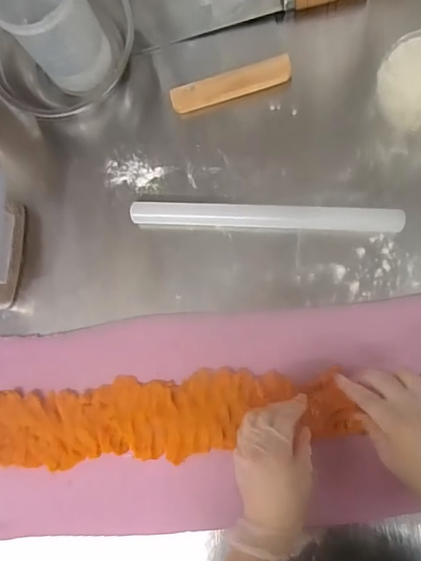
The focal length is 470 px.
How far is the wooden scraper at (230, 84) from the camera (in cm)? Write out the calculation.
Edges: (171, 104), (291, 66)
Physical span ≈ 15.4 cm
Span in the image = √((291 - 171)² + (104 - 66)²) = 126 px
Distance = focal length × physical span / span in the image = 470 × 15.4 / 126 = 57.4 cm
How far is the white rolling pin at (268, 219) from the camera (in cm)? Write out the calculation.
Edges: (129, 214), (405, 221)
Physical span ≈ 33.8 cm
Span in the image = √((405 - 129)² + (221 - 214)²) = 276 px
Distance = focal length × physical span / span in the image = 470 × 33.8 / 276 = 57.6 cm
